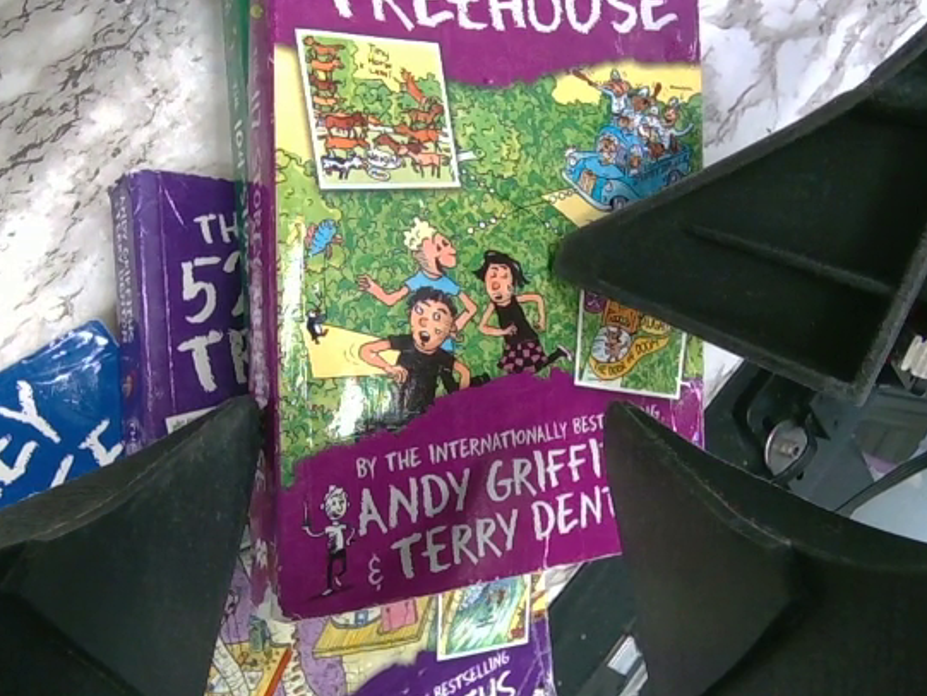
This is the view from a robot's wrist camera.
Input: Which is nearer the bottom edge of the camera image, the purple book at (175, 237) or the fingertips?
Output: The fingertips are closer to the bottom edge than the purple book at (175, 237).
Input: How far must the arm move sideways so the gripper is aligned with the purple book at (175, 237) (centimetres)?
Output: Should be 7 centimetres to the left.
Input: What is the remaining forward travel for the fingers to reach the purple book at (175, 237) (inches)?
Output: The purple book at (175, 237): 2 inches.
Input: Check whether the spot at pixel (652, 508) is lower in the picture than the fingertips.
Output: Yes.
